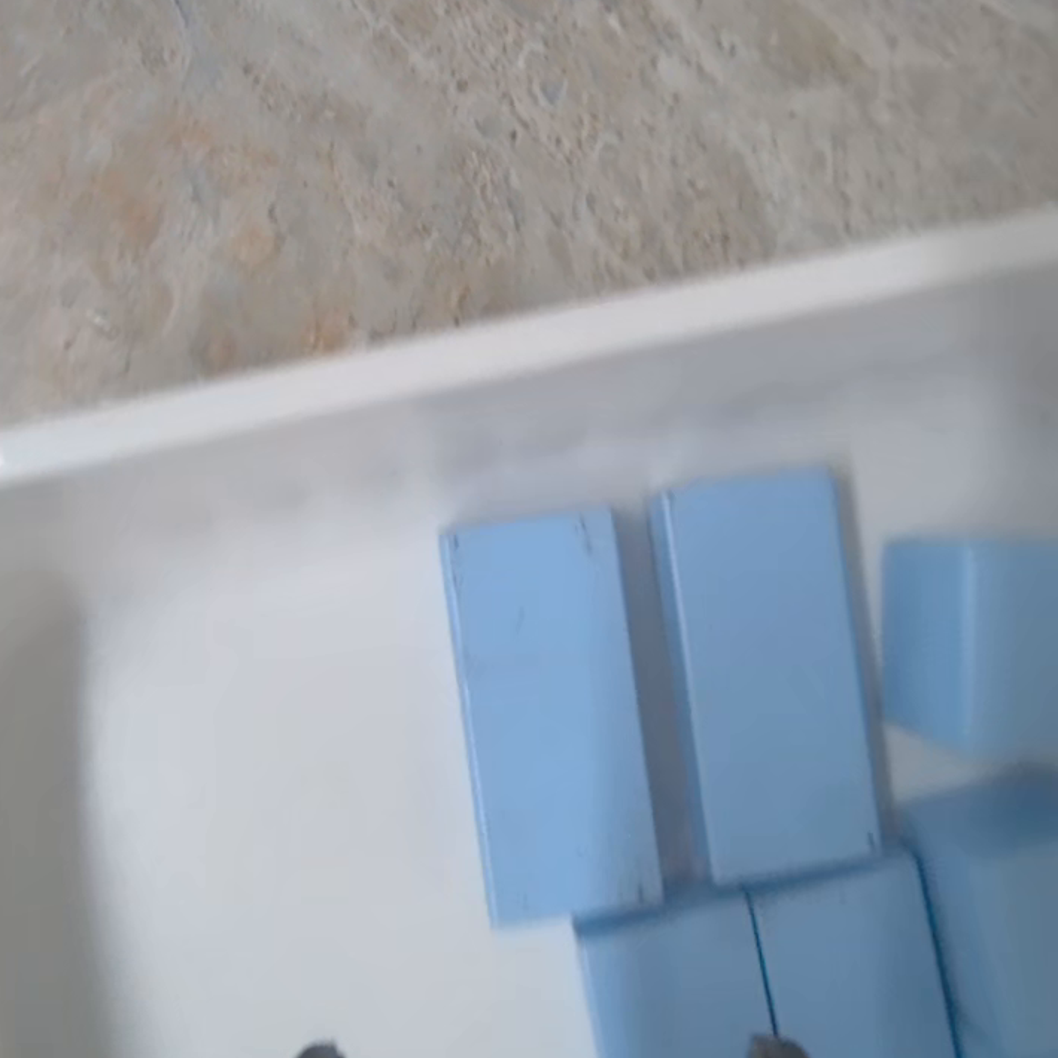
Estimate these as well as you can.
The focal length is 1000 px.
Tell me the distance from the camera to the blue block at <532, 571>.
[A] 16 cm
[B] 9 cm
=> [A] 16 cm
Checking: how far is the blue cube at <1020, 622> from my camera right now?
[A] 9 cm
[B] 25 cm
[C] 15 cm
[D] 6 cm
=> [C] 15 cm
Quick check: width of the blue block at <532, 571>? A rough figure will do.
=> 3 cm
